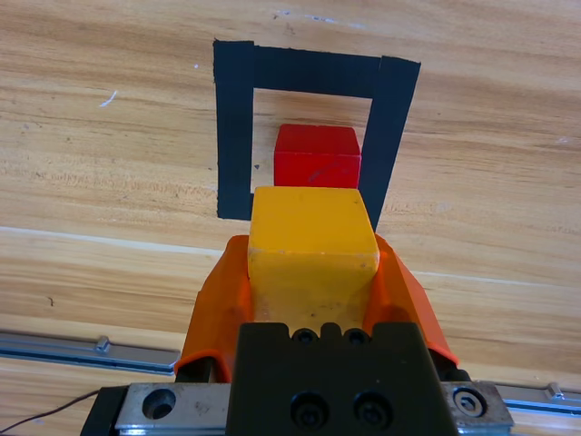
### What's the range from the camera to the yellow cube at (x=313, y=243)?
About 12.1 centimeters.

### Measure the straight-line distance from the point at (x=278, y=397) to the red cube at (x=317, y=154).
About 11.3 centimeters.

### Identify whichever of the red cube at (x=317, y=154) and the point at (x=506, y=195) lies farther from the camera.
The point at (x=506, y=195).

